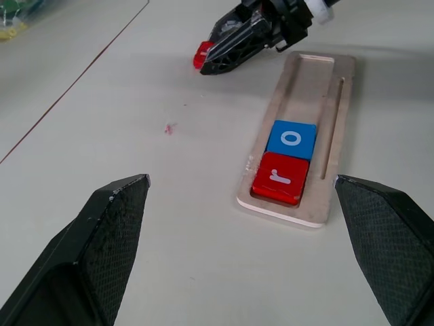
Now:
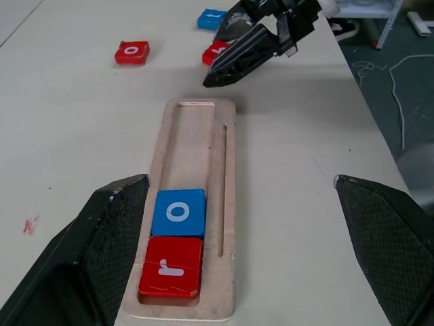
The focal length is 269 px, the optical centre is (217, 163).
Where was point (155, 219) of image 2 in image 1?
[271, 140]
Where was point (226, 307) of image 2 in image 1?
[321, 216]
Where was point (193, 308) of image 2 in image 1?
[294, 210]
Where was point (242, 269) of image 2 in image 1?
hidden
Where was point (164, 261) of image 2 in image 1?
[275, 170]
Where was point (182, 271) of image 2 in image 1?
[289, 180]
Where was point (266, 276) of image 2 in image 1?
hidden
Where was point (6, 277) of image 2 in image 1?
[155, 157]
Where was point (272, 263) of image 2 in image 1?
hidden
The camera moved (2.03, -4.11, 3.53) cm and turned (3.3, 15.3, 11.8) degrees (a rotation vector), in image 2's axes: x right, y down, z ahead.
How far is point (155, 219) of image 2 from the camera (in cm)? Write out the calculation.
In image 1: (271, 140)
Lens distortion: small
With the camera's turn undone = (271, 140) rotated by (-3.3, -15.3, -11.8) degrees = (195, 153)
Shift in y = 153 - 219 = -66 px
Pixels from centre = 153 - 163 = -10 px
Depth = (focal length * move down - pixels from centre * move ahead) / shift = (269 * (-4.11) - (-10) * 3.53) / (-66) = (-1105.59 - (-35.3)) / (-66) = -1070.29 / (-66) = 16.2 cm
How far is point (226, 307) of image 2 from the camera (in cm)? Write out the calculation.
In image 1: (321, 216)
Lens distortion: small
With the camera's turn undone = (321, 216) rotated by (-3.3, -15.3, -11.8) degrees = (255, 214)
Shift in y = 214 - 307 = -93 px
Pixels from centre = 214 - 163 = 51 px
Depth = (focal length * move down - pixels from centre * move ahead) / shift = (269 * (-4.11) - 51 * 3.53) / (-93) = (-1105.59 - 180.03) / (-93) = -1285.62 / (-93) = 13.8 cm
